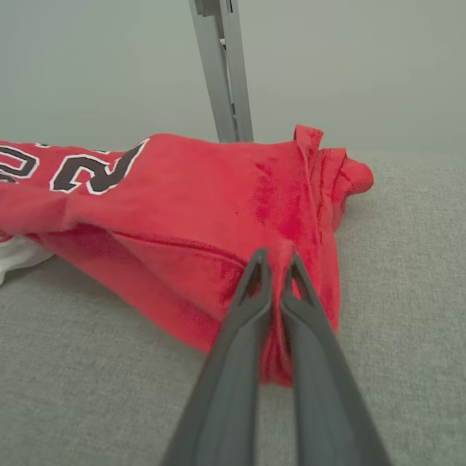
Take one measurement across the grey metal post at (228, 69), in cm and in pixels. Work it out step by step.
True size ≈ 7.9 cm
Endpoints: (204, 72), (245, 68)
Size in the image = √((245 - 204)² + (72 - 68)²) = 41 px
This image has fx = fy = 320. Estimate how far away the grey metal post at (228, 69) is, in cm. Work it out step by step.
Distance = focal length · true size / size in the image = 320 · 7.9 / 41 = 61.7 cm
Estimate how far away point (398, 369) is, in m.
0.149
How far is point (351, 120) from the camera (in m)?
0.593
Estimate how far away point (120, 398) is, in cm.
14.9
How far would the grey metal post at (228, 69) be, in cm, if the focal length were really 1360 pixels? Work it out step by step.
Distance = focal length · true size / size in the image = 1360 · 7.9 / 41 = 262.0 cm
